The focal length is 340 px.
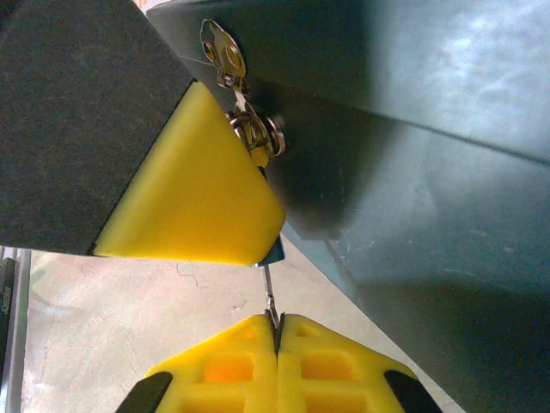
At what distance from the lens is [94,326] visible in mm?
242

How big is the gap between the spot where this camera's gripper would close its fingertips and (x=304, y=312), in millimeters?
62

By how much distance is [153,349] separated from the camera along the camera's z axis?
193 millimetres

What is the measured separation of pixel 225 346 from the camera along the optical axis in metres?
0.07

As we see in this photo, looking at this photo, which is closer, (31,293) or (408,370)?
(408,370)

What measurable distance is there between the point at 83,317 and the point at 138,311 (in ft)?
0.22

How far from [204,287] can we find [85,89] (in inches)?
6.42

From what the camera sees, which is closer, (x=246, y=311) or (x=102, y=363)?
(x=246, y=311)

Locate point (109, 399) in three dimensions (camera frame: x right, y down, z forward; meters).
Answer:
(-0.092, 0.110, 0.191)

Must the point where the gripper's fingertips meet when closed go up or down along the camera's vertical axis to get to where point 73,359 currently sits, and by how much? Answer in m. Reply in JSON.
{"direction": "down", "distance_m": 0.071}

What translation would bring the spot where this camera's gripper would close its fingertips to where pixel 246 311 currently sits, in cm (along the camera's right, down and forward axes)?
(-1.4, 1.8, 7.8)

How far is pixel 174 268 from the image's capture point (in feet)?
0.74

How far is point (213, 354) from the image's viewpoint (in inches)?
2.81

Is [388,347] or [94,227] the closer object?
[94,227]

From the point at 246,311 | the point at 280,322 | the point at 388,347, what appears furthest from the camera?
the point at 246,311

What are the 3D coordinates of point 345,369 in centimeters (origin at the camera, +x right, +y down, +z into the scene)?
(1.6, 3.4, 7.1)

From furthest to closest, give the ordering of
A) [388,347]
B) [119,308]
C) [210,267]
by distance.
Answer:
[119,308]
[210,267]
[388,347]

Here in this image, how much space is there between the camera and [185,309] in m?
0.20

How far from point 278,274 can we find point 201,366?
0.11 meters

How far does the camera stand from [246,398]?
0.06 meters

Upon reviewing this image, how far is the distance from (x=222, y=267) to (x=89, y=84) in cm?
16.0

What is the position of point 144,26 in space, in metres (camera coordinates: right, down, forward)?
(-0.020, -0.028, 0.052)

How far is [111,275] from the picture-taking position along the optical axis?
0.27 metres

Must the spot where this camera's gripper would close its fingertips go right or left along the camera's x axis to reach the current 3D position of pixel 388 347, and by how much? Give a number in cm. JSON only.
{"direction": "right", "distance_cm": 4.2}

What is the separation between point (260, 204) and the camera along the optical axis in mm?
77

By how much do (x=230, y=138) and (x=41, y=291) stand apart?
1.172ft
